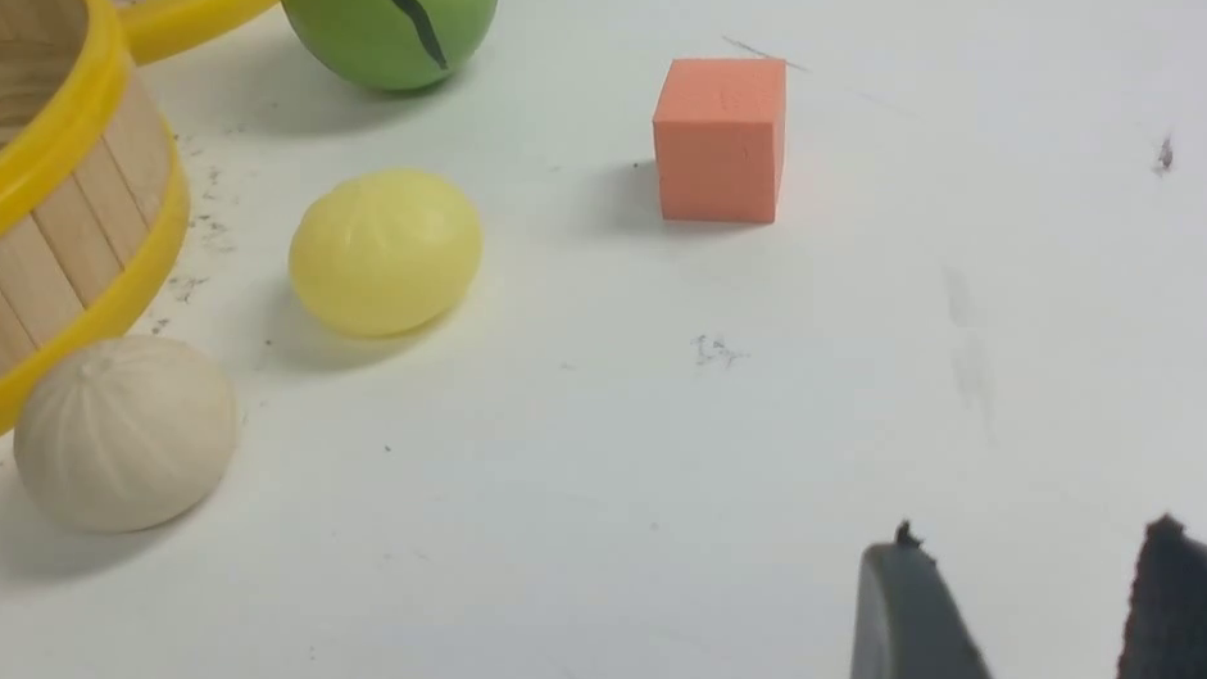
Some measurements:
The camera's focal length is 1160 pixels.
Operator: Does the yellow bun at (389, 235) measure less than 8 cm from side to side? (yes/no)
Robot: yes
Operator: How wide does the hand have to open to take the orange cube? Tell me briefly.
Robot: Close to 3.5 cm.
